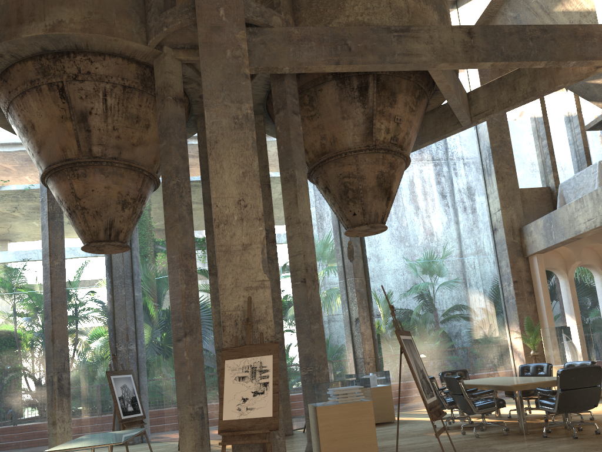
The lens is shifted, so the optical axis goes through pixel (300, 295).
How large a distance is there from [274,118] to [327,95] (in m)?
1.12

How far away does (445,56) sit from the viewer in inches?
319

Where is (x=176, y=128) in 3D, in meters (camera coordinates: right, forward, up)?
(-1.93, 8.00, 2.60)

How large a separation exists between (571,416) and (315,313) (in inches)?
180

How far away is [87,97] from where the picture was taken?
8088 millimetres

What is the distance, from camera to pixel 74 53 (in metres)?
7.88

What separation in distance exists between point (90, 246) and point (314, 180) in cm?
422

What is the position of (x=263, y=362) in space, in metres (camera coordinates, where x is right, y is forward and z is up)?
(-0.41, 5.63, -0.72)

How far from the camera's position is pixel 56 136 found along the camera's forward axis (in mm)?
8249

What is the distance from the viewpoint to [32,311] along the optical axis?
122 feet

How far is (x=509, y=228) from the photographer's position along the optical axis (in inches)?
494

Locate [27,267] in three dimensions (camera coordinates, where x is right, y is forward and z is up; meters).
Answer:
(-12.09, 22.88, 1.26)

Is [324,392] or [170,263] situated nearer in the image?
[170,263]

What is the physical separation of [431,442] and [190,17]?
699 centimetres

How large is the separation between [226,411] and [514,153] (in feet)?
192

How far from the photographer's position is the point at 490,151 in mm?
12867

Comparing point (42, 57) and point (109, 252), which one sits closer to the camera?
point (42, 57)

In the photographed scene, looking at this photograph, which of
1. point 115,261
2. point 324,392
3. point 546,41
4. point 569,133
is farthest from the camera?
point 324,392

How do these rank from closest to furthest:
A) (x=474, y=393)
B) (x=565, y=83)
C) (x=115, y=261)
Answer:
(x=474, y=393)
(x=565, y=83)
(x=115, y=261)

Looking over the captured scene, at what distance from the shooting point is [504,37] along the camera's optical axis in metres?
8.30

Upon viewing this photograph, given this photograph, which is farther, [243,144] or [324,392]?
[324,392]

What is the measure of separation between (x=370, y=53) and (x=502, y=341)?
1784 inches

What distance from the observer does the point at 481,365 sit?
1874 inches
